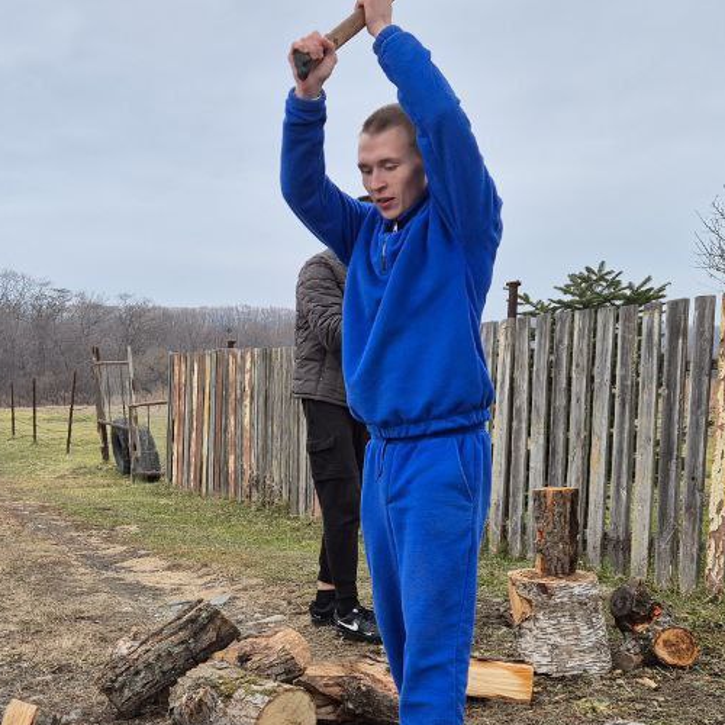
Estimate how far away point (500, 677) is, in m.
4.395
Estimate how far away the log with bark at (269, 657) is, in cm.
396.9
